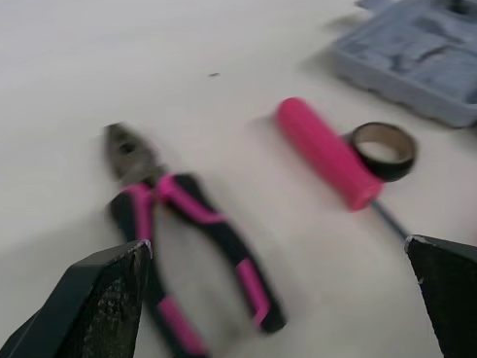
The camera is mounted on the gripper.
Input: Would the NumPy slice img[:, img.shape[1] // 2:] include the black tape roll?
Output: yes
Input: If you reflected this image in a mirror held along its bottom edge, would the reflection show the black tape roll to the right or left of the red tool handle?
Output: right
